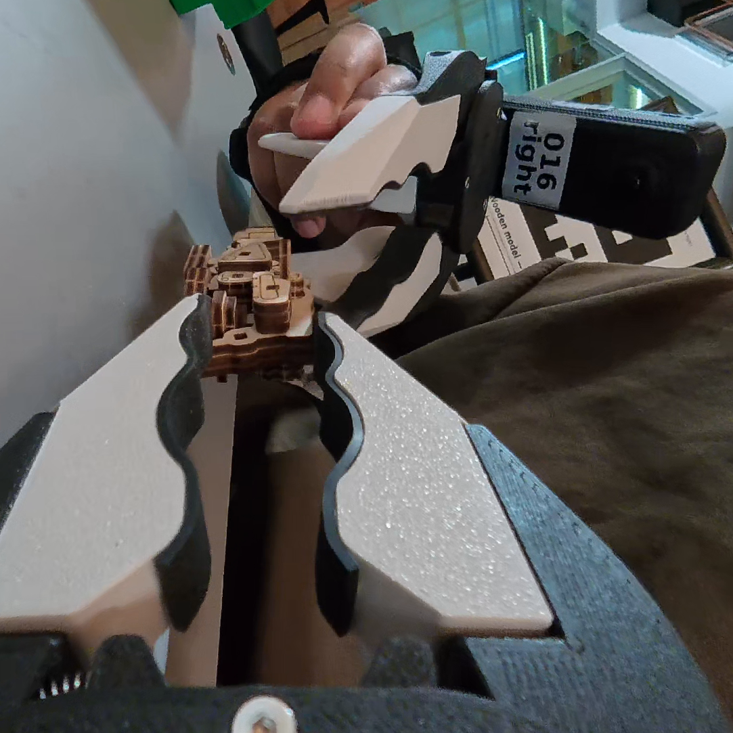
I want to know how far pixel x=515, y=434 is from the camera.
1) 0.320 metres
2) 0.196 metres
1
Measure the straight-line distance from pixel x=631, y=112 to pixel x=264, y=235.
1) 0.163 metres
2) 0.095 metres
1
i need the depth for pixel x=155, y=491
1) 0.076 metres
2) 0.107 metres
1
